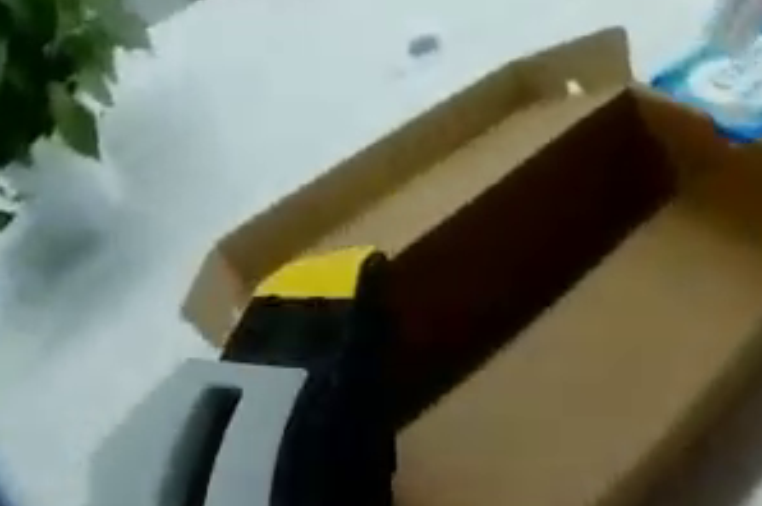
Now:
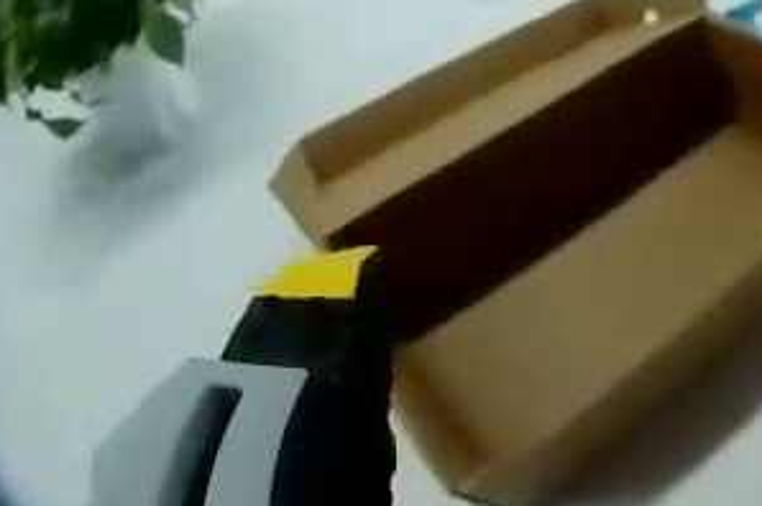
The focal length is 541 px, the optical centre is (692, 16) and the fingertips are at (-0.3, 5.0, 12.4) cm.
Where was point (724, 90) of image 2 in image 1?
[660, 164]
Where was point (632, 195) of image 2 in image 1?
[573, 288]
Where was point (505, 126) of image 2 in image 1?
[429, 223]
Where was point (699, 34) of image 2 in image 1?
[627, 108]
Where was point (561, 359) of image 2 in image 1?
[521, 479]
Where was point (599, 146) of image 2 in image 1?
[530, 241]
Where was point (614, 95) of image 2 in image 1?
[542, 180]
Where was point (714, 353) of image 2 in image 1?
[684, 463]
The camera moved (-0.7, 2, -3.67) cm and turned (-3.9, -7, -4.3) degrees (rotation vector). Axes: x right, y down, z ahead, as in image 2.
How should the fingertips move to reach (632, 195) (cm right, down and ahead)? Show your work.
Same point in image 1: (573, 288)
Lens distortion: too large to triangulate
Depth ≈ 35.1 cm
Right of the camera ≈ -4.1 cm
Down from the camera ≈ 12.2 cm
From the fingertips = (right, down, depth) − fingertips = (-4.1, 12.2, 35.1) − (-0.3, 5.0, 12.4) = (-3.8, 7.2, 22.7) cm
Between the fingers? no
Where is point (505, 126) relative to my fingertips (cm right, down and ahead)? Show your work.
Same point in image 1: (429, 223)
Lens distortion: too large to triangulate
Depth ≈ 28.7 cm
Right of the camera ≈ -10.6 cm
Down from the camera ≈ 6.2 cm
From the fingertips = (right, down, depth) − fingertips = (-10.6, 6.2, 28.7) − (-0.3, 5.0, 12.4) = (-10.3, 1.2, 16.3) cm
Between the fingers? no
